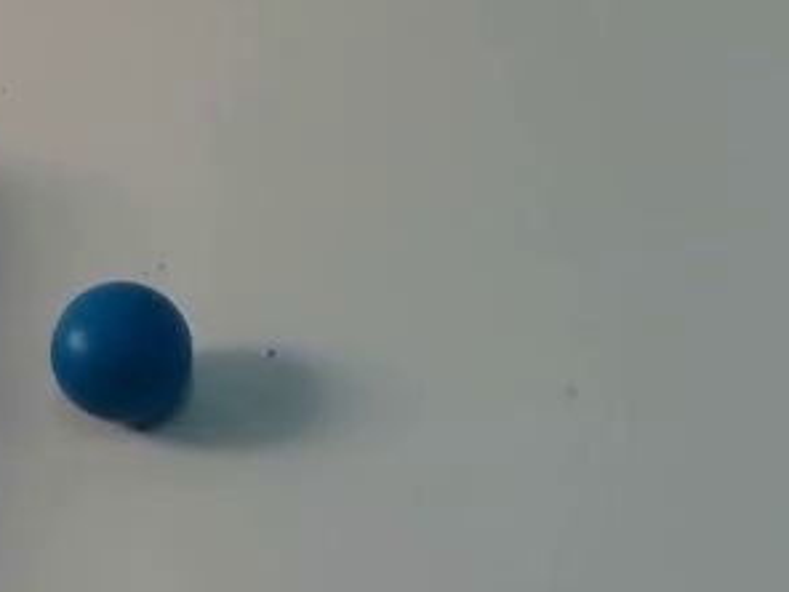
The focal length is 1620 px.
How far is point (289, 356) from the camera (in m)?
0.535
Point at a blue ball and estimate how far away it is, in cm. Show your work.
Pixel: (121, 337)
Opposite edges: (51, 356), (190, 356)
Size in the image = 190 - 51 = 139 px
True size ~ 4.1 cm
Distance = focal length * true size / size in the image = 1620 * 4.1 / 139 = 47.8 cm
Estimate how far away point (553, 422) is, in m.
0.513
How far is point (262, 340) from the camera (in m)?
0.540
